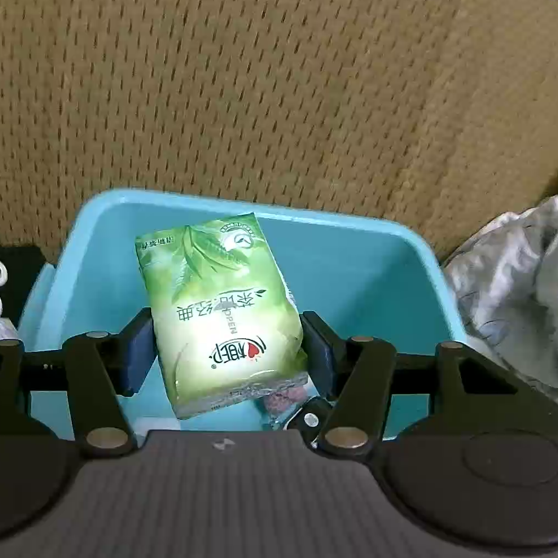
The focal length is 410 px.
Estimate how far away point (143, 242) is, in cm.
14.9
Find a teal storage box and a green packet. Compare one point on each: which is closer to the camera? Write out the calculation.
Teal storage box: pixel (371, 278), depth ≈ 32.9 cm
Green packet: pixel (228, 330), depth ≈ 12.9 cm
Comparison: 12.9 < 32.9
Closer: green packet
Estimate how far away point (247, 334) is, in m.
0.128
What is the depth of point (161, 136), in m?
0.355
